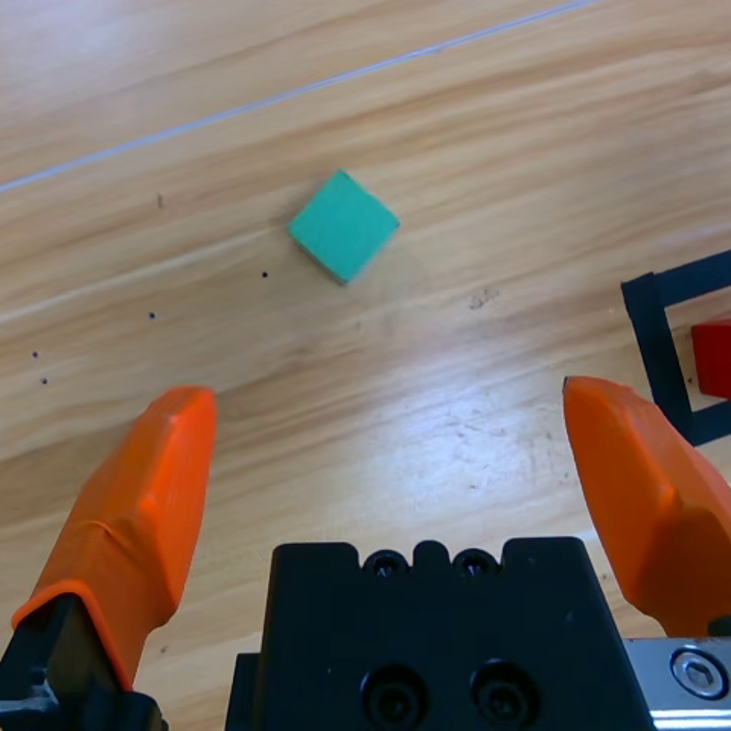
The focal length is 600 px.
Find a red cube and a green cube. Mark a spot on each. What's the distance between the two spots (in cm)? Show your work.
Red cube: at (722, 376), depth ≈ 32.0 cm
Green cube: at (346, 224), depth ≈ 29.1 cm
Gap across the image ≈ 21.5 cm
Depth gap = 32.0 − 29.1 = 2.9 cm
Total distance = √(gap across the image² + depth gap²) = √(21.5² + 2.9²) = 21.7 cm
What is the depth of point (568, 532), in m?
0.346
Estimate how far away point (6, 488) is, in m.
0.339
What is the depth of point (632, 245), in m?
0.335
